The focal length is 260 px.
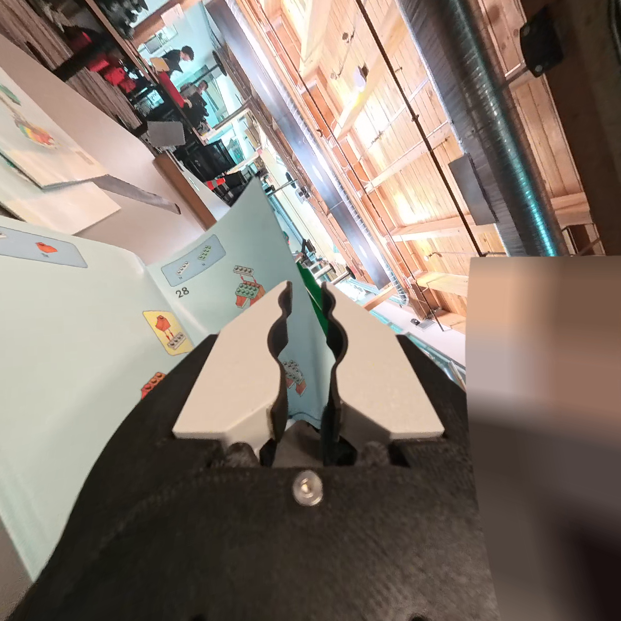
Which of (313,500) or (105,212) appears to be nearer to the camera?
(313,500)

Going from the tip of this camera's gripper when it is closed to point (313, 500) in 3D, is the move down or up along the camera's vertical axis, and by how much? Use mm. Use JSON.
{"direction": "down", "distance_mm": 52}

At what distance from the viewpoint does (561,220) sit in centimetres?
242.7

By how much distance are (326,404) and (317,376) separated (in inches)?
0.81

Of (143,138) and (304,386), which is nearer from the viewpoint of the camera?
(304,386)

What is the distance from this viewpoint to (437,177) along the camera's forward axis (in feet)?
13.404

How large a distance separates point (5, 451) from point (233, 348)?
70 millimetres

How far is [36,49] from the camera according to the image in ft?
7.672

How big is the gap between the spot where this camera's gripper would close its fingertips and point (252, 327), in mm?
62

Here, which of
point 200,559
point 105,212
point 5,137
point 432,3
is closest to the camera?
point 200,559

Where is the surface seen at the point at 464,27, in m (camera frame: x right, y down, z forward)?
(1.062, -1.948, 1.796)

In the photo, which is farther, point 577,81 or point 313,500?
point 577,81

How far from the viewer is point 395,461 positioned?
2.46 inches

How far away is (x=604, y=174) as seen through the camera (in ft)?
5.890

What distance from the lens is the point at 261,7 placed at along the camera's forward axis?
4666 mm

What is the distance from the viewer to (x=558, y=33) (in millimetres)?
1565

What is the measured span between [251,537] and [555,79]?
9.115 ft

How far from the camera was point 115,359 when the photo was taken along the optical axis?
0.406 ft

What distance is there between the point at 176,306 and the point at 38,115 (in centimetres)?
19.4

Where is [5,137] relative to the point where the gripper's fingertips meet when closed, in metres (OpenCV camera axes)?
(-0.179, -0.086, 0.000)

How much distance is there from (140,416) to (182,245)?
0.319 meters

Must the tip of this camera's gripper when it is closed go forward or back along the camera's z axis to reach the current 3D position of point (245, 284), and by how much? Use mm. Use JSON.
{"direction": "forward", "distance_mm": 51}

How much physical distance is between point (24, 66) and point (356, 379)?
42.3 cm

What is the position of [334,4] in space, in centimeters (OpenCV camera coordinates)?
(34.9, -437.7, 372.1)

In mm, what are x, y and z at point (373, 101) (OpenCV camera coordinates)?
(1040, -3450, 4306)

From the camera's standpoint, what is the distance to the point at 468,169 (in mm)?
2355

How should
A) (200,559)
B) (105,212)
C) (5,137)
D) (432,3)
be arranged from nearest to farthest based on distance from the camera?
(200,559) < (5,137) < (105,212) < (432,3)
